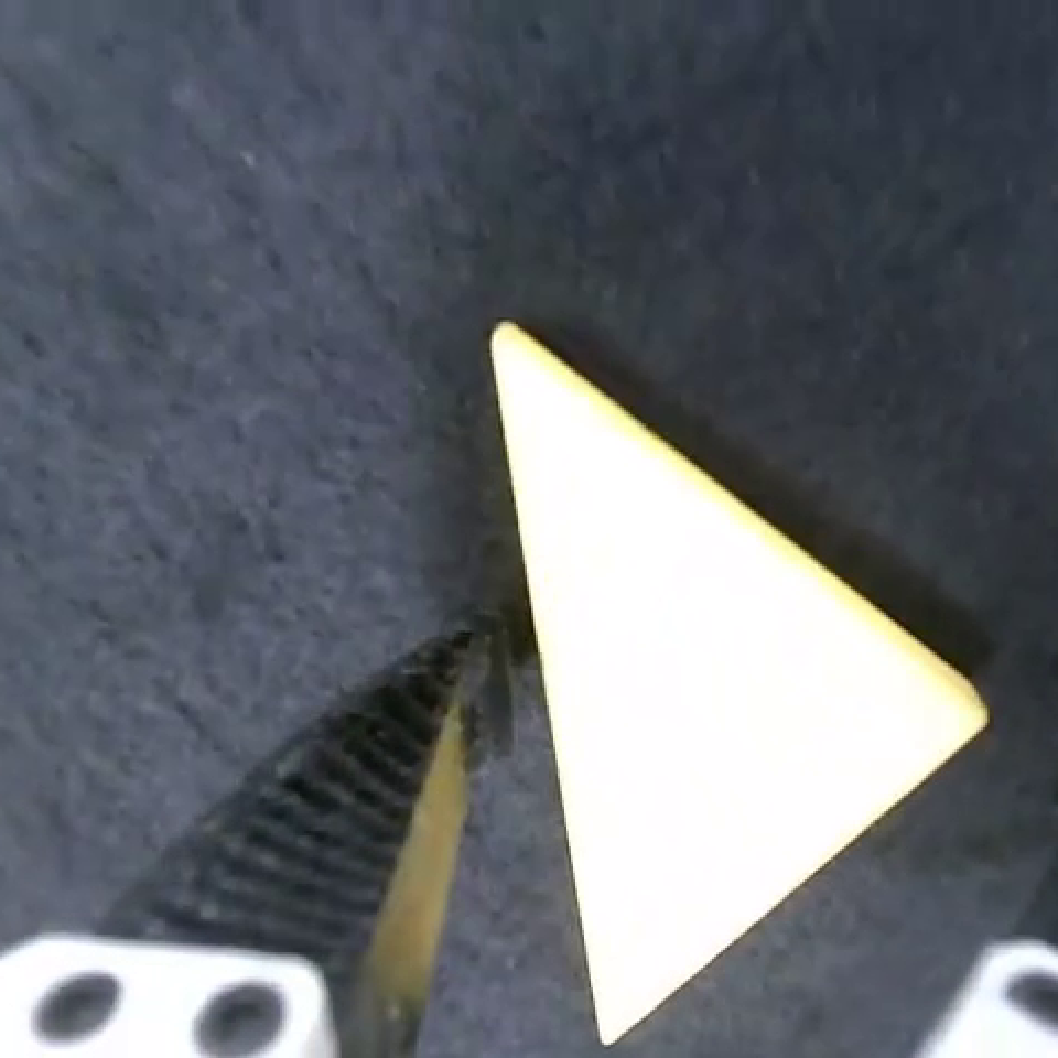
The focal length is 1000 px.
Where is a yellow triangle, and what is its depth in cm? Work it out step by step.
Location: (710, 684)
Opposite edges: (544, 683), (970, 615)
Size in pixels = √((970 − 544)² + (683 − 615)²) = 431 px
True size ≈ 5.0 cm
Depth = focal length × true size ÷ size in pixels = 1000 × 5.0 ÷ 431 = 11.6 cm
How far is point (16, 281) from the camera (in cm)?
10.7
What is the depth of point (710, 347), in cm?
10.5
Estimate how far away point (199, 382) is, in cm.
11.0
